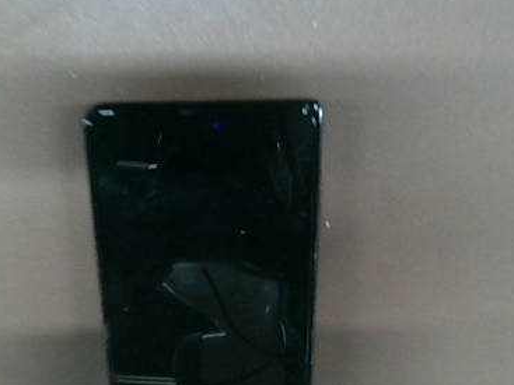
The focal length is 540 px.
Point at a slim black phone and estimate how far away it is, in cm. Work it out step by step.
Location: (205, 188)
Opposite edges: (103, 310), (313, 308)
Apparent span = √((313 − 103)² + (310 − 308)²) = 210 px
Real span ≈ 6.8 cm
Distance from the camera = focal length × real span ÷ apparent span = 540 × 6.8 ÷ 210 = 17.5 cm
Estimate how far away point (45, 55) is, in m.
0.161
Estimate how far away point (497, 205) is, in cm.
18.1
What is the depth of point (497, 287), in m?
0.191
